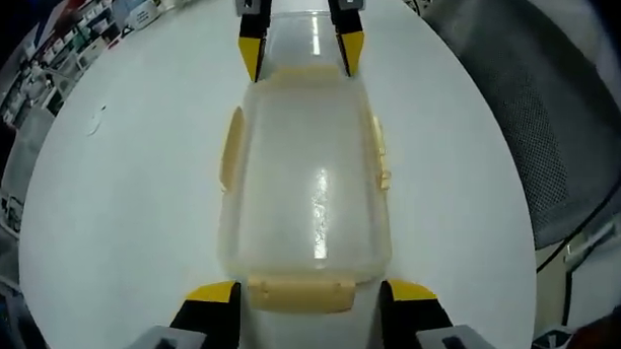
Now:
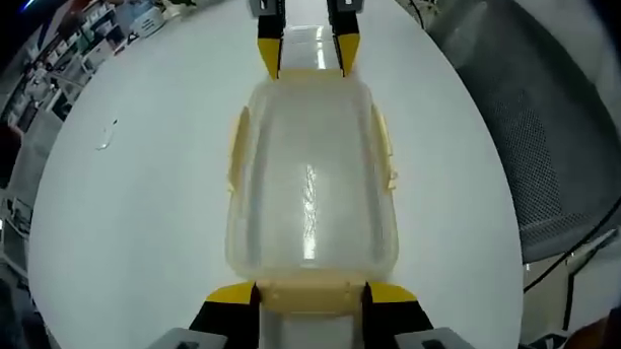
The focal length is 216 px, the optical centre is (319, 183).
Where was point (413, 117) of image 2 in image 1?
[417, 103]
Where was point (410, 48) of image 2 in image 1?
[411, 38]
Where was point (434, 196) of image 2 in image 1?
[444, 185]
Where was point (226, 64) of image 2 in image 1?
[221, 52]
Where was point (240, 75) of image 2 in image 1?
[235, 62]
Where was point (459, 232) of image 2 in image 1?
[470, 224]
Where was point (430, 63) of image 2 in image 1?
[432, 53]
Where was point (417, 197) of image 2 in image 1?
[426, 186]
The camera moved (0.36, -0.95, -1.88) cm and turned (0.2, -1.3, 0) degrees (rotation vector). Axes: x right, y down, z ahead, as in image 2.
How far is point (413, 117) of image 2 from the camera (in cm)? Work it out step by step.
In image 1: (417, 103)
Lens distortion: too large to triangulate
Estimated depth ≈ 21.4 cm
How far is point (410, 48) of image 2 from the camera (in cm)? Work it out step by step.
In image 1: (411, 38)
Lens distortion: too large to triangulate
Estimated depth ≈ 27.7 cm
